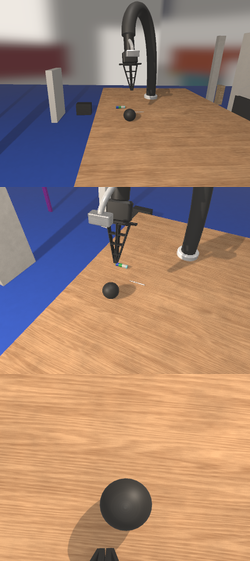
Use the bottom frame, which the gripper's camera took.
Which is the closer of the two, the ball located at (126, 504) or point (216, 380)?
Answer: ball located at (126, 504)
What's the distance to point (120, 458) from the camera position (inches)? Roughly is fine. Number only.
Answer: 11
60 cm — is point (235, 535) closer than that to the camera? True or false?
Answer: True.
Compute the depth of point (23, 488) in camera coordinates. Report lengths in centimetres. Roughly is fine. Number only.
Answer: 28
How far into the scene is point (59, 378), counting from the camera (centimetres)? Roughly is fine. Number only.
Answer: 28
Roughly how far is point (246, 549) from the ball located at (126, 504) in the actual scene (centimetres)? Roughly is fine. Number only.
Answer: 16
